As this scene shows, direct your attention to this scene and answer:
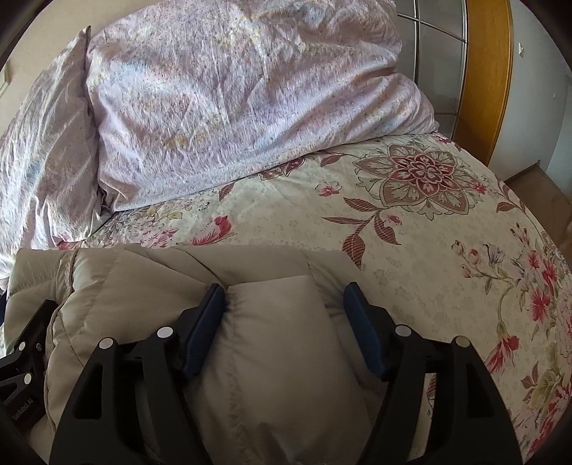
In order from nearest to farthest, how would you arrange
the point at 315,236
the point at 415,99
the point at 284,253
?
1. the point at 284,253
2. the point at 315,236
3. the point at 415,99

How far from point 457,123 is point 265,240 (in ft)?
4.946

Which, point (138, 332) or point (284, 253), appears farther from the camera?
point (284, 253)

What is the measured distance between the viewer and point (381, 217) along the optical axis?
0.190 meters

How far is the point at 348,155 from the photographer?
0.873 feet

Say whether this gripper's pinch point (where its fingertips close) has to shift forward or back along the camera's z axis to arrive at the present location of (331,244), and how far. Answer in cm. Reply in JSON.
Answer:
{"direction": "forward", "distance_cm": 4.9}

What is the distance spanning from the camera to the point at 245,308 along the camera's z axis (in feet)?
0.356

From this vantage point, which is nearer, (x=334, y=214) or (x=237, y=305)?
(x=237, y=305)

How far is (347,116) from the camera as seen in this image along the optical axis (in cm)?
24.8

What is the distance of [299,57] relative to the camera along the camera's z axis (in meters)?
0.203

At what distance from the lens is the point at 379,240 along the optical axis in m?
0.174

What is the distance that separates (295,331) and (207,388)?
0.049 meters

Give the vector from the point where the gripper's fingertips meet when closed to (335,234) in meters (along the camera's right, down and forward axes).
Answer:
(0.042, -0.035, 0.055)

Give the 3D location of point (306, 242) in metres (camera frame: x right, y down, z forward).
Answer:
(0.018, 0.008, 0.182)

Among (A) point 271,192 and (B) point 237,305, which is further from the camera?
(A) point 271,192

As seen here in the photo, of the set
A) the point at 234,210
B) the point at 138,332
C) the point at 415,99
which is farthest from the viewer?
the point at 415,99

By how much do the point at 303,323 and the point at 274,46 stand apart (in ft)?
0.917

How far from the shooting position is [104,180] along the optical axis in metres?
0.236

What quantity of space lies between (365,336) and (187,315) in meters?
0.078

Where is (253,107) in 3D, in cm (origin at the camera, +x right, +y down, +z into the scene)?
(-3.8, -15.2, 23.2)

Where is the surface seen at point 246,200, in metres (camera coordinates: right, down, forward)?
(-0.041, -0.034, 0.231)

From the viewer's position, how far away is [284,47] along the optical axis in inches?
7.54

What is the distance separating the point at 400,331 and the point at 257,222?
0.532 ft

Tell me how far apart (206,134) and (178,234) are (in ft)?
0.415

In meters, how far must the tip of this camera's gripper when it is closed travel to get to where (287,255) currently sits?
0.023

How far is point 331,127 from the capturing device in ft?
0.823

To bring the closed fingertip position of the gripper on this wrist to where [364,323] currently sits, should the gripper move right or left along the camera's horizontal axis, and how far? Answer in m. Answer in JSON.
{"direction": "right", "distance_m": 0.033}
